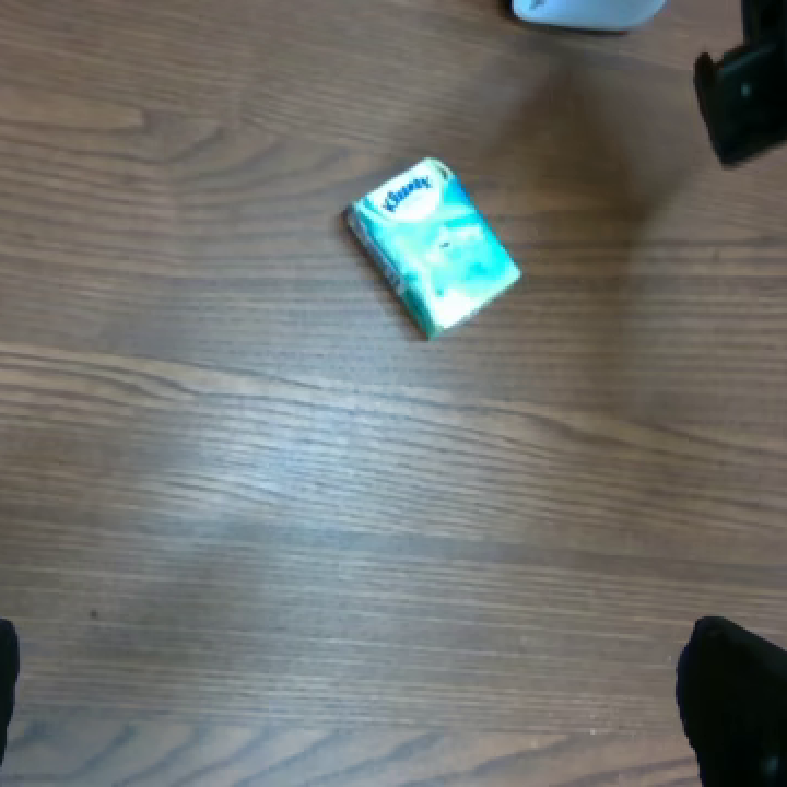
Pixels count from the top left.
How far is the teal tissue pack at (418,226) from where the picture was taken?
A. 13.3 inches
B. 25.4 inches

A

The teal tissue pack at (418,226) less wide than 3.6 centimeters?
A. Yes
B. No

B

